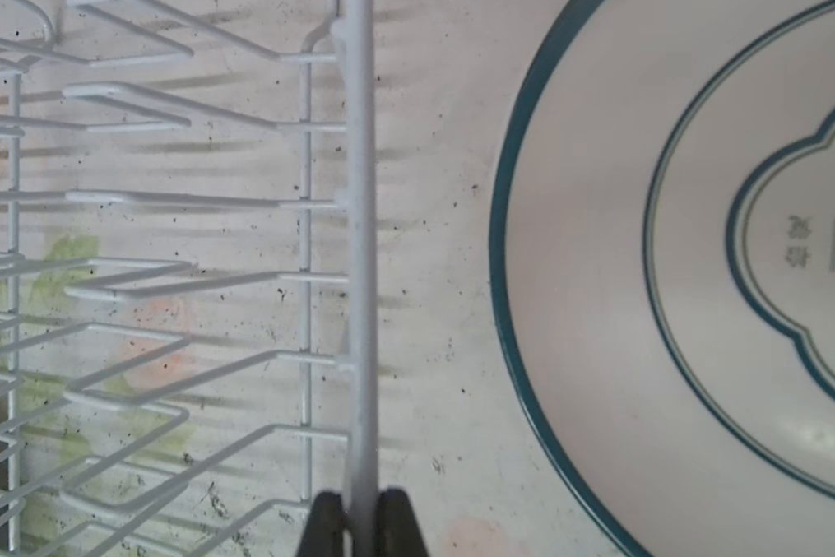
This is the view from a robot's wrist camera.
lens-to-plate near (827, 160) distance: 13.7 centimetres
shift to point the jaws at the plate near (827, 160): Right by 11.8 centimetres and up by 3.5 centimetres
